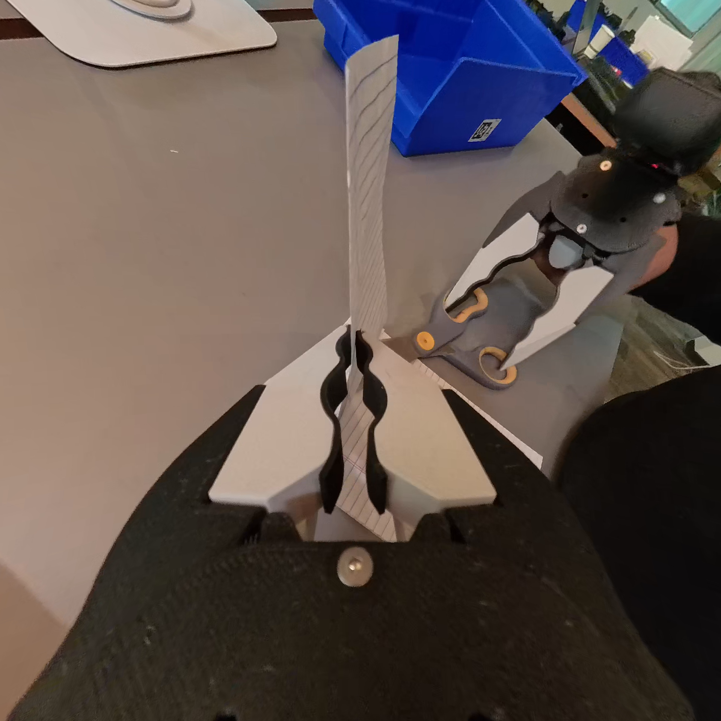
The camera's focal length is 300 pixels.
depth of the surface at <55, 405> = 16 centimeters
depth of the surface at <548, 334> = 23 centimeters
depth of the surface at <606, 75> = 131 centimeters
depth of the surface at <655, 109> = 14 centimeters
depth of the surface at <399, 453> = 7 centimeters
